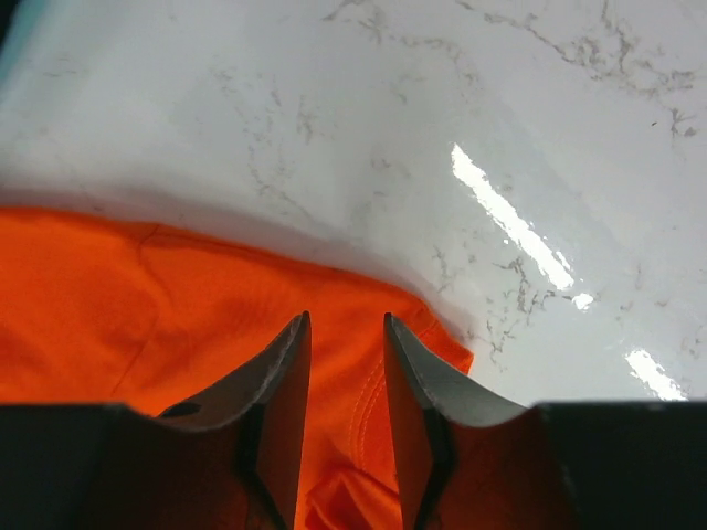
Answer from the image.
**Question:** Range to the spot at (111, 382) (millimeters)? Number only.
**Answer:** 200

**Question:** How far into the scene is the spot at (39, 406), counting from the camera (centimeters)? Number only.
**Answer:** 3.5

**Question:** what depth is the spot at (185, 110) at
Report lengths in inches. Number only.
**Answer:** 6.3

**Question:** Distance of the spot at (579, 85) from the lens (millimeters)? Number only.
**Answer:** 142

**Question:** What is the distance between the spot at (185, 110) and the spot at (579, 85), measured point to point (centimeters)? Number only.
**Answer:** 13.8

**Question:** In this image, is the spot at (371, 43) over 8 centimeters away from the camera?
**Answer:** Yes.

